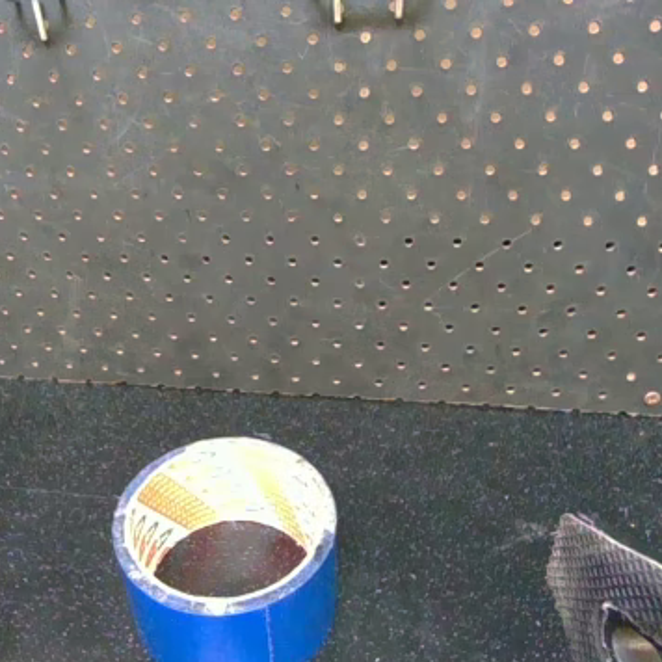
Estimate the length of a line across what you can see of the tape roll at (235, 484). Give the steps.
Actual size ≈ 8.4 cm
Opposite edges: (116, 553), (335, 553)
Size in the image = 335 − 116 = 219 px
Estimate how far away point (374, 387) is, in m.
0.38
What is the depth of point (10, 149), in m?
0.35
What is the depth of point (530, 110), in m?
0.29
